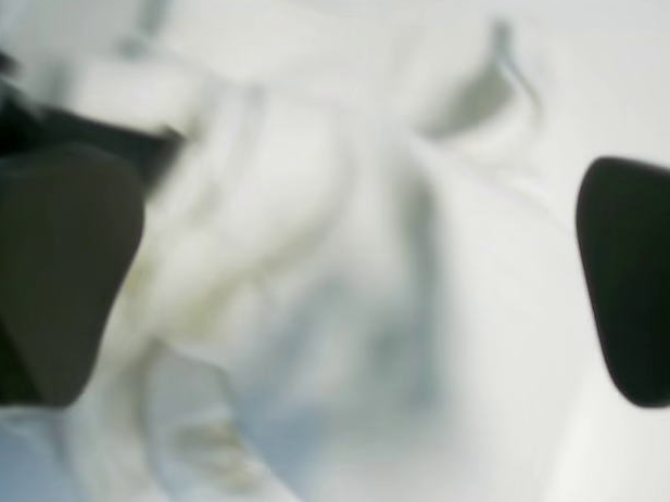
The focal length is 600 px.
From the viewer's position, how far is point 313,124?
24.1 cm

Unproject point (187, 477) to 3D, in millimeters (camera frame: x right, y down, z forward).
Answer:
(-59, 91, 243)

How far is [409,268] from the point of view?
24.3 cm

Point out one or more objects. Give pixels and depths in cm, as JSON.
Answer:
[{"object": "blurred shirt", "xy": [406, 359], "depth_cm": 24.2}]

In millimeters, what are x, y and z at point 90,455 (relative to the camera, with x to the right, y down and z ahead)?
(-96, 80, 238)

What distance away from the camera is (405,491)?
0.242 m

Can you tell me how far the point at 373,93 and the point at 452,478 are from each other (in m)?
0.161

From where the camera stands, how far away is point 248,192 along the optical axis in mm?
234

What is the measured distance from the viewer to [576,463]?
0.247 meters

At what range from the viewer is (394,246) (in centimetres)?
24.3

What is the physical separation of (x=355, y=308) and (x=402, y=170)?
0.060 meters

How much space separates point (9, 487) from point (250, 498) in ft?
0.316

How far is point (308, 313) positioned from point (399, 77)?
0.107 meters

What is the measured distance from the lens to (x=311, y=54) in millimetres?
248

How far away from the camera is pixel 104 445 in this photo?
0.237m
